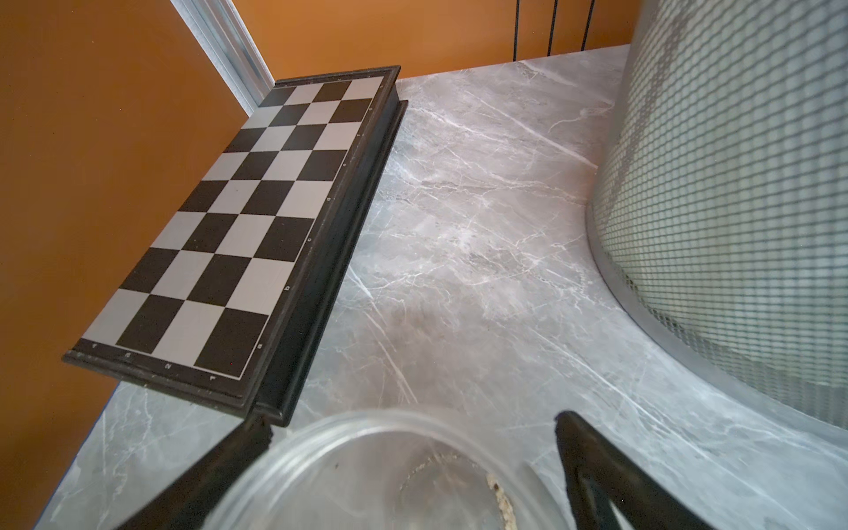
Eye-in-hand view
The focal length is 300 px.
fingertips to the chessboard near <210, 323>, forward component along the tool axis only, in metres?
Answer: 0.088 metres
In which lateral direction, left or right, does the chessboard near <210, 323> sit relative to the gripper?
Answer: left
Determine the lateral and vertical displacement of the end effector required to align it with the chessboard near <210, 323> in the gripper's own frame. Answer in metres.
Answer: left: 0.129 metres, down: 0.030 metres
